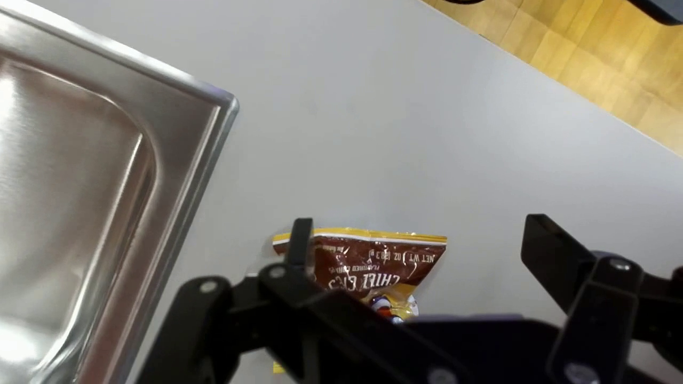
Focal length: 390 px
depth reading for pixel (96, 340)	11.5in.
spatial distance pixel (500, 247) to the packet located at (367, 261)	5.0in.
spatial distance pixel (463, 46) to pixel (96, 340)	13.6in.
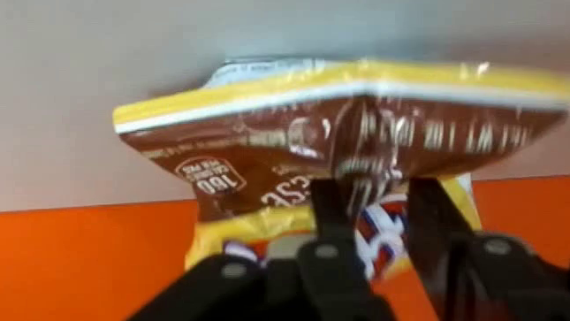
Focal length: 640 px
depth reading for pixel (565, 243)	13.0in.
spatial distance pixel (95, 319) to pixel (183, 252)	1.9in.
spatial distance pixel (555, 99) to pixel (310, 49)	2.7in.
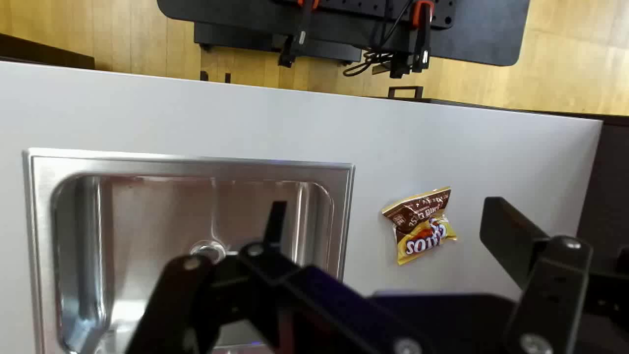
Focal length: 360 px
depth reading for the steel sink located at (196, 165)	21.6in.
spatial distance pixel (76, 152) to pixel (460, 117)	24.2in.
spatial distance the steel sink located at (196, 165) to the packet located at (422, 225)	15.5in.
